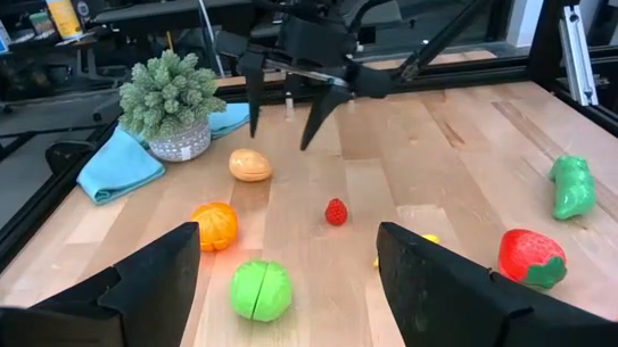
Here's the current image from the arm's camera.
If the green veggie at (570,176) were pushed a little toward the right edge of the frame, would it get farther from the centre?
yes
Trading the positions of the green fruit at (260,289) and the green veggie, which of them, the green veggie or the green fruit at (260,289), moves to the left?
the green veggie
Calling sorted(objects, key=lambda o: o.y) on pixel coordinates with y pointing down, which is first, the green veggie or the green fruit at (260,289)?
the green veggie
